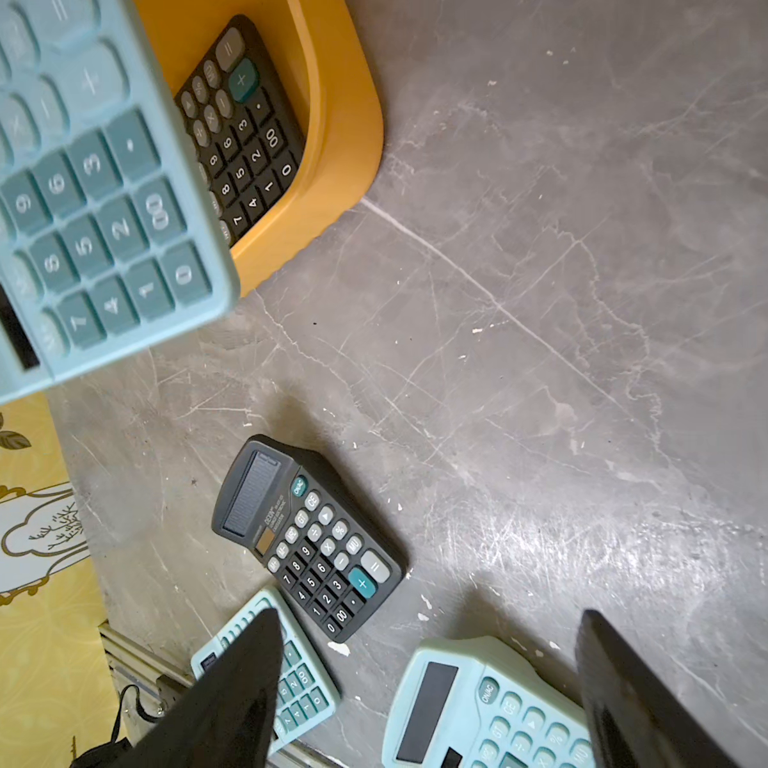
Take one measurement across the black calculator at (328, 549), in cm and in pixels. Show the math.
Real size ≈ 14.7 cm
Opposite edges: (234, 462), (383, 600)
Size in pixels = √((383 − 234)² + (600 − 462)²) = 203 px
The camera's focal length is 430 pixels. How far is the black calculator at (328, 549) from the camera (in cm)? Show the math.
Distance from the camera = focal length × real size ÷ size in pixels = 430 × 14.7 ÷ 203 = 31.1 cm
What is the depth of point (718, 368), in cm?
18.8
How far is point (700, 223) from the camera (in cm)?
18.2
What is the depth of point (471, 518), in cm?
27.4
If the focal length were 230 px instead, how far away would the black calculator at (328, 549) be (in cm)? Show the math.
Distance from the camera = focal length × real size ÷ size in pixels = 230 × 14.7 ÷ 203 = 16.7 cm
